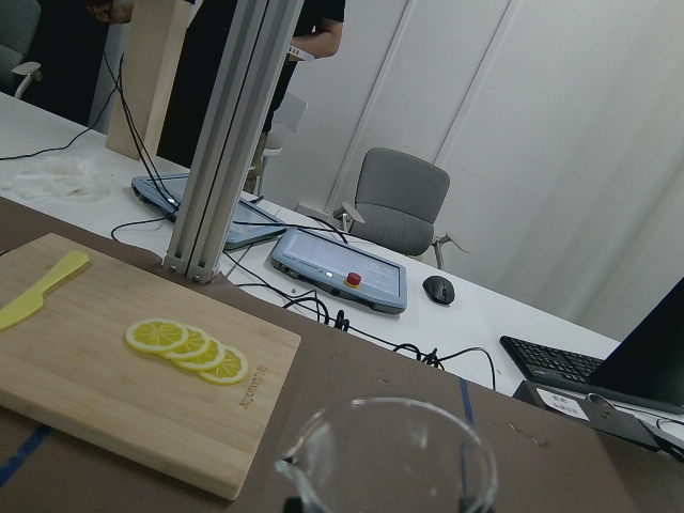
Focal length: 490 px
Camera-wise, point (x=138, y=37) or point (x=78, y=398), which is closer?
Going with point (x=78, y=398).
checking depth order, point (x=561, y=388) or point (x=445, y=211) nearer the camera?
Closer: point (x=561, y=388)
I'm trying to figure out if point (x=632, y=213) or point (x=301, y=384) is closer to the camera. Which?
Point (x=301, y=384) sits closer.
